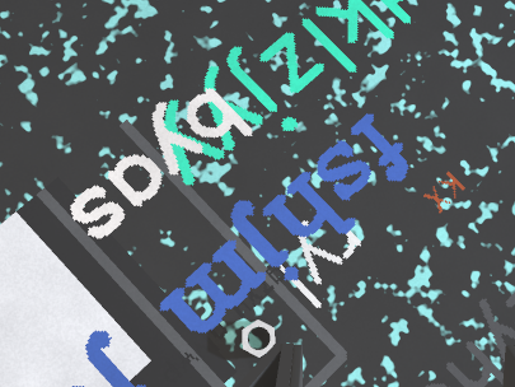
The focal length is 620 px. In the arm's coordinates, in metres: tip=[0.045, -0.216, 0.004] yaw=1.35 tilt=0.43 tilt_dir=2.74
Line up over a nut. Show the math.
Nut: at (249, 329)
Going straight down, the gripper lands at: (360, 364)
Gap right in the picture ≈ -0.033 m
Gap up in the picture ≈ 0.010 m
Picture right, in the arm's axes = (cos(yaw), sin(yaw)) = (cos(1.35), sin(1.35)) = (0.219, 0.976)
Picture up, in the arm's axes = (-sin(yaw), cos(yaw)) = (-0.976, 0.219)
Move = gap right × picture right + gap up × picture up = -0.033 × (0.219, 0.976) + 0.010 × (-0.976, 0.219) = (-0.017, -0.030) m
New position = tip + move = (0.045, -0.216) + (-0.017, -0.030) = (0.028, -0.246) m
Length of the move = √((-0.017)² + (-0.030)²) = 0.034 m
Already lined up (within 0.02 m)? 0.034 ≥ 0.02, so no
